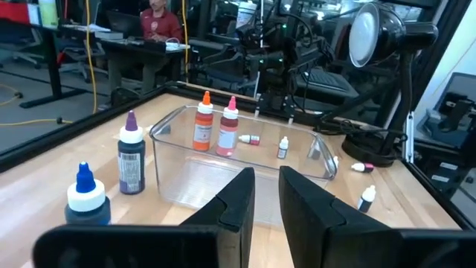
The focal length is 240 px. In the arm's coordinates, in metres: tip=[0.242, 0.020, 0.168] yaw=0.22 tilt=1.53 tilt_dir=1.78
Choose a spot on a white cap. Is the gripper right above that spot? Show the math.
White cap: pixel (85, 202)
Going straight down, the gripper lands: below the picture
Error right in the picture ≈ -0.121 m
Error up in the picture ≈ 0.067 m
Picture right, in the arm's axes = (cos(yaw), sin(yaw)) = (cos(0.22), sin(0.22)) = (0.976, 0.218)
Picture up, in the arm's axes = (-sin(yaw), cos(yaw)) = (-0.218, 0.976)
Move = error right × picture right + error up × picture up = -0.121 × (0.976, 0.218) + 0.067 × (-0.218, 0.976) = (-0.133, 0.039) m
Goal = tip + move = (0.242, 0.020) + (-0.133, 0.039) = (0.109, 0.059) m
Distance to move = √((-0.133)² + 0.039²) = 0.139 m
Lined up (within 0.02 m)? 0.139 ≥ 0.02, so no
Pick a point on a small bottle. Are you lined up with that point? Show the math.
Small bottle: pixel (204, 116)
Going straight down, the gripper lands: below the picture
Error right in the picture ≈ -0.063 m
Error up in the picture ≈ 0.349 m
Picture right, in the arm's axes = (cos(yaw), sin(yaw)) = (cos(0.22), sin(0.22)) = (0.976, 0.218)
Picture up, in the arm's axes = (-sin(yaw), cos(yaw)) = (-0.218, 0.976)
Move = error right × picture right + error up × picture up = -0.063 × (0.976, 0.218) + 0.349 × (-0.218, 0.976) = (-0.138, 0.327) m
Goal = tip + move = (0.242, 0.020) + (-0.138, 0.327) = (0.104, 0.347) m
Distance to move = √((-0.138)² + 0.327²) = 0.355 m
Lined up (within 0.02 m)? 0.355 ≥ 0.02, so no
